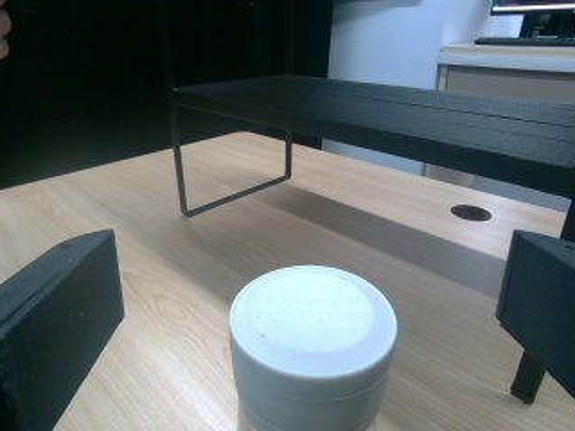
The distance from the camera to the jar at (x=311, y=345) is 11.9 cm.
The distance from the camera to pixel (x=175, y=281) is 41.2 cm.
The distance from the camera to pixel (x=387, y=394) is 29.2 cm.
